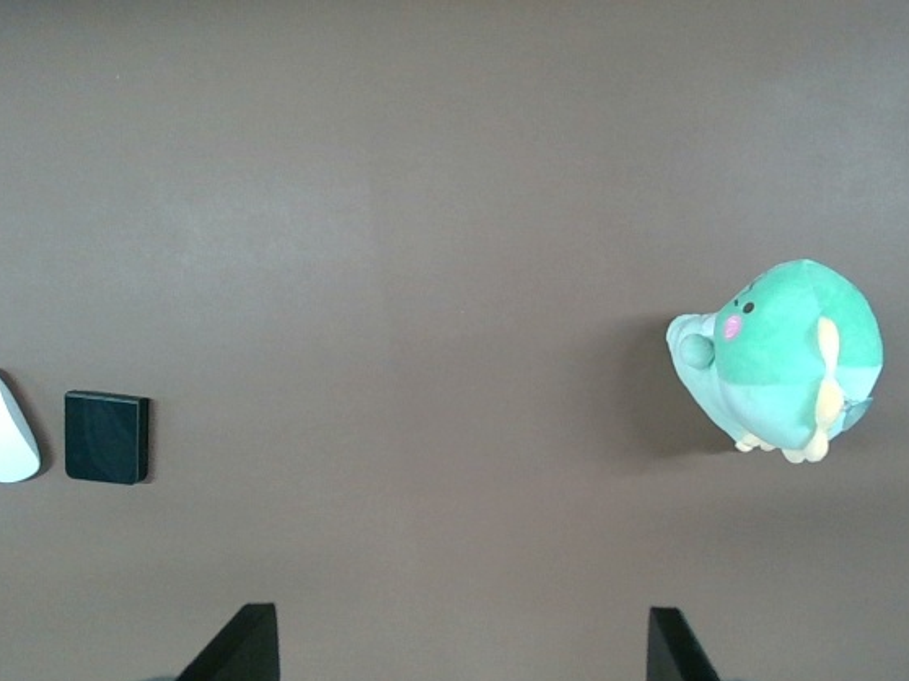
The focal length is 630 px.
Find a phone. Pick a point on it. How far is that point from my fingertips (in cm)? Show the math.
Where the fingertips would meet: at (469, 623), depth ≈ 16.4 cm
Phone: at (106, 439), depth ≈ 59.4 cm
Ahead = object depth − fingertip depth = 59.4 − 16.4 = 43.0 cm
Right of the fingertips ≈ -37.3 cm
Down from the fingertips ≈ -1.6 cm
Straight-line distance = √(ahead² + right² + down²) = √(43.0² + (-37.3)² + (-1.6)²) = 56.9 cm
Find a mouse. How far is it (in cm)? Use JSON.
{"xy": [8, 429], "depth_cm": 60.0}
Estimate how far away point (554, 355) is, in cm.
57.7
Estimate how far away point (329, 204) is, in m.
0.567
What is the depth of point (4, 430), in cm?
60.0
